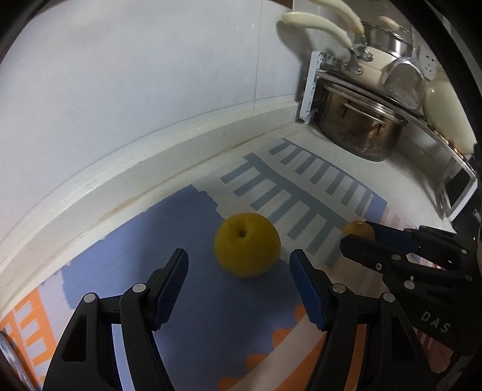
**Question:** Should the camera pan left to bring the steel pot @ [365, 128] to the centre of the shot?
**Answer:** no

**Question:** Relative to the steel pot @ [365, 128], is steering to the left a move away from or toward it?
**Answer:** away from

